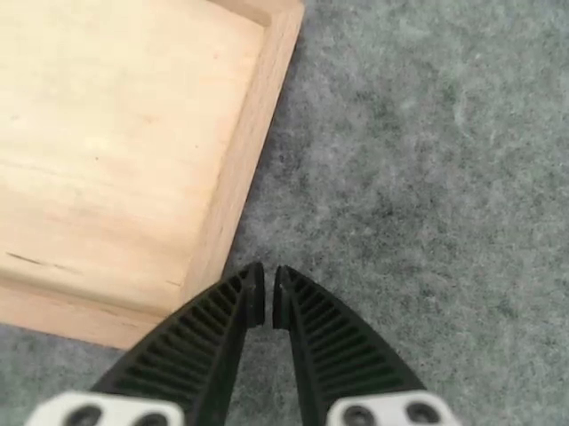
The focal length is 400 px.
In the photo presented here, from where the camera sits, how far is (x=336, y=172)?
148 millimetres

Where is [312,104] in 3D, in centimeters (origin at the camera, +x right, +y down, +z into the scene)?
(0.7, -4.0, 14.8)

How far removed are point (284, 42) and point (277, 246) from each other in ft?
0.235

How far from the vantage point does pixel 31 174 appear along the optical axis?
0.391 ft

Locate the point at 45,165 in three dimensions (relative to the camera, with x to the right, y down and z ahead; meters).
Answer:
(-0.074, -0.014, 0.120)

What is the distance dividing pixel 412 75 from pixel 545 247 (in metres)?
0.091

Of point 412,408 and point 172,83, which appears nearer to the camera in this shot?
point 412,408

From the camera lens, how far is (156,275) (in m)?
0.128

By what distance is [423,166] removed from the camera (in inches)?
6.20

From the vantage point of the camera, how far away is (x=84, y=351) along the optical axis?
0.123m

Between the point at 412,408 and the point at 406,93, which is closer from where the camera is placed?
the point at 412,408

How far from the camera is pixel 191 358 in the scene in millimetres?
87

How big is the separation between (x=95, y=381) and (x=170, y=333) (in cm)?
5.0

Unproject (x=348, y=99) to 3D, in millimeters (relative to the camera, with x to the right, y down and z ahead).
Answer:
(21, -43, 152)

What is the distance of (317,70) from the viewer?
150 millimetres

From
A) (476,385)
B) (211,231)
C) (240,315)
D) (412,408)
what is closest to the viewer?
(412,408)

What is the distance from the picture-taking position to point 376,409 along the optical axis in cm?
7.1

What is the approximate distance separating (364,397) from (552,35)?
0.613 ft

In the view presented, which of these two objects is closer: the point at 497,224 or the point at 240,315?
the point at 240,315

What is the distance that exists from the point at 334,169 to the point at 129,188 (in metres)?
0.071

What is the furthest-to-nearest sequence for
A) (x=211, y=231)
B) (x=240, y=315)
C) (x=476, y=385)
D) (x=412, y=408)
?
(x=476, y=385) > (x=211, y=231) > (x=240, y=315) > (x=412, y=408)

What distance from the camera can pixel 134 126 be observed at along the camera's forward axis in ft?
0.420
